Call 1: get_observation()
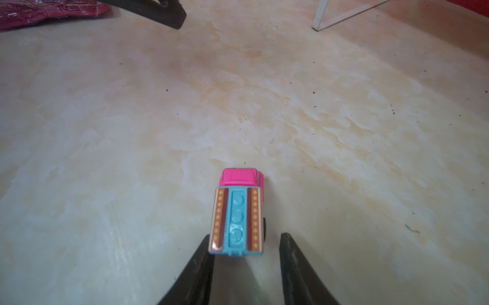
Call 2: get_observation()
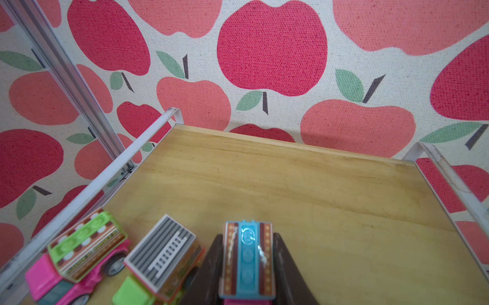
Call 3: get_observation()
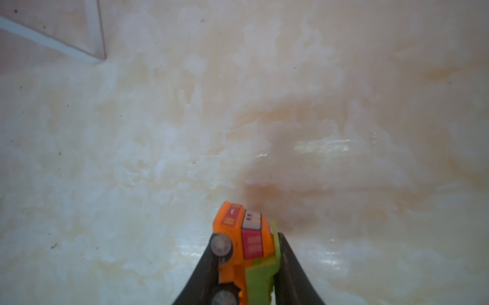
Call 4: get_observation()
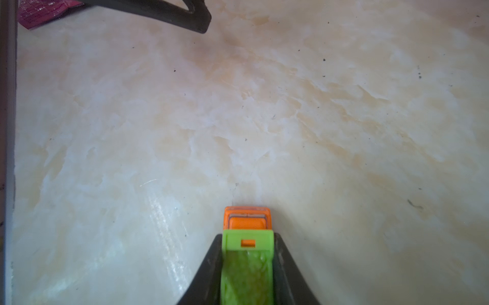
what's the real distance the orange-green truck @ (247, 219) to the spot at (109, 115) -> Close to 16.2 centimetres.
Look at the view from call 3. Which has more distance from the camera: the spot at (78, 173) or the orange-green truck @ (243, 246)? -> It would be the spot at (78, 173).
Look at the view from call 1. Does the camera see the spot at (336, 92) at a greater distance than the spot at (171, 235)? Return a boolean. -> True
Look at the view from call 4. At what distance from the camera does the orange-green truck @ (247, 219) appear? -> Somewhere near 9.8 centimetres.
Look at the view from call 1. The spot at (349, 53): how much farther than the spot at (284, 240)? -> It's 13.0 centimetres farther away.
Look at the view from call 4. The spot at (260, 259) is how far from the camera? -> Looks like 8.1 centimetres.
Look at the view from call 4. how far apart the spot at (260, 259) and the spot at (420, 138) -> Straight line: 14.5 centimetres.
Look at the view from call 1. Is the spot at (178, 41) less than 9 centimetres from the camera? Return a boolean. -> False
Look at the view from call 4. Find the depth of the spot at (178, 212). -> 12.5 centimetres from the camera.
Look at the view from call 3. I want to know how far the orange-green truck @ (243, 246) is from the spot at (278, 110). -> roughly 8.2 centimetres
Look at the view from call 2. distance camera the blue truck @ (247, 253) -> 7.7 centimetres or so.
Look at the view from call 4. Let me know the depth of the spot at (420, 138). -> 12.9 centimetres or so.
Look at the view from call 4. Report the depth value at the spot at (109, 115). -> Its depth is about 16.4 centimetres.
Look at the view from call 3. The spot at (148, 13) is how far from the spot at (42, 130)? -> They're about 14.7 centimetres apart.
